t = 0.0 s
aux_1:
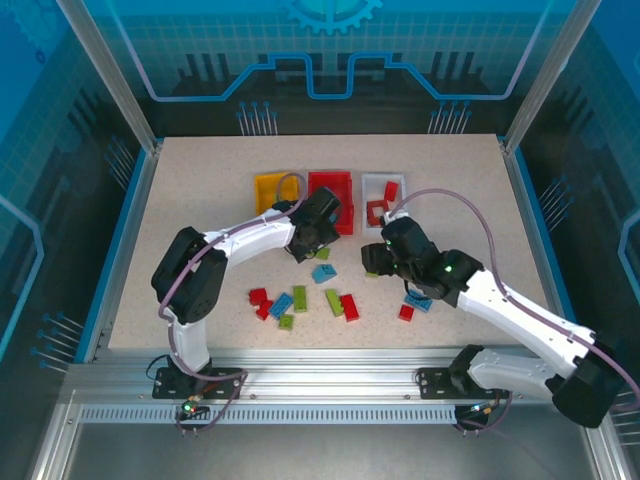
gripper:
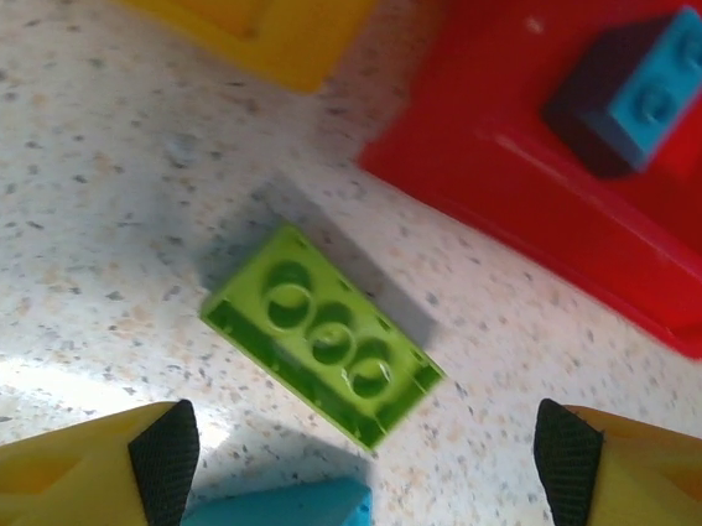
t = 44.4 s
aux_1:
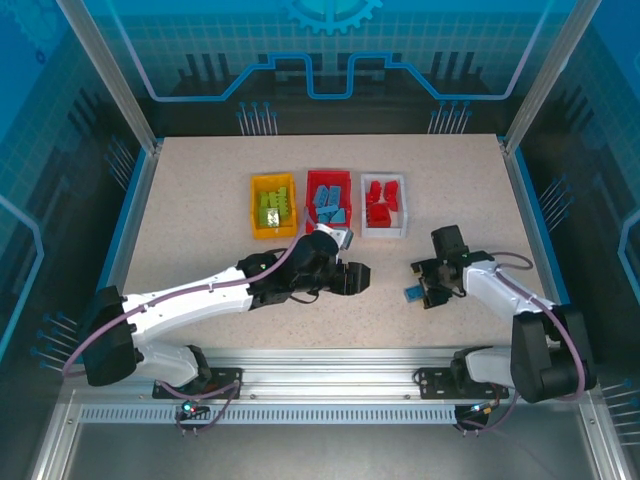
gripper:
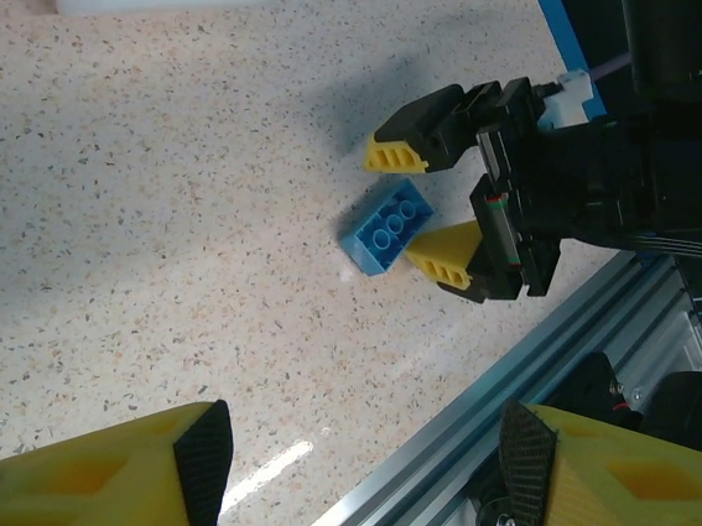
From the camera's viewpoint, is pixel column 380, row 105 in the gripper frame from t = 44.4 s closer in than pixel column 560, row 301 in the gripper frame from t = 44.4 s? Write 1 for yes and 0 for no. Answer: 1
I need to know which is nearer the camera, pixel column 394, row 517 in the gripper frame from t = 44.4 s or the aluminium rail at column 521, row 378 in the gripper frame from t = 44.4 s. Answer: pixel column 394, row 517 in the gripper frame from t = 44.4 s
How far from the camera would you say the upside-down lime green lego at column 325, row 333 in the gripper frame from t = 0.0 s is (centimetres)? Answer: 13.1
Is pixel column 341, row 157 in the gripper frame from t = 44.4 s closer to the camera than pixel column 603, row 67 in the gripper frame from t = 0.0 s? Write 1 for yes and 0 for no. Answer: 0
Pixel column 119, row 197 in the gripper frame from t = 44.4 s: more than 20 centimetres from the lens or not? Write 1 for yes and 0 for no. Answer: 1
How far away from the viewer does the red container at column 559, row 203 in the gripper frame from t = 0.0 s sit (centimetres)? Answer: 10.2
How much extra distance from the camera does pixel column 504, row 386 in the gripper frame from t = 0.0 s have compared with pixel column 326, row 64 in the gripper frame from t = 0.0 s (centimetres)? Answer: 7.6
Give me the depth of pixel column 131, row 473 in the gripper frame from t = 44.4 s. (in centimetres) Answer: 6.5
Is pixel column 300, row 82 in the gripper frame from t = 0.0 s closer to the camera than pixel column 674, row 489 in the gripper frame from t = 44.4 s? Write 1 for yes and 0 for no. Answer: 0
